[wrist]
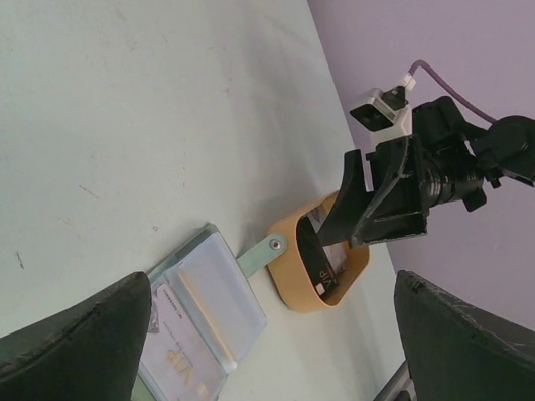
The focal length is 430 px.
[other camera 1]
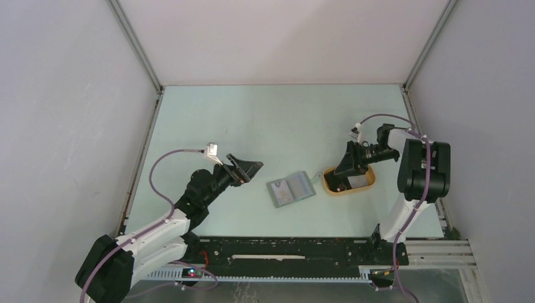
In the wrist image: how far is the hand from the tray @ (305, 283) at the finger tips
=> The distance from the fingertips to the tray @ (305, 283) is 26.6 cm.
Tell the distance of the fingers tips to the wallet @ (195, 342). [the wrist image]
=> The distance from the fingertips to the wallet @ (195, 342) is 18.1 cm.
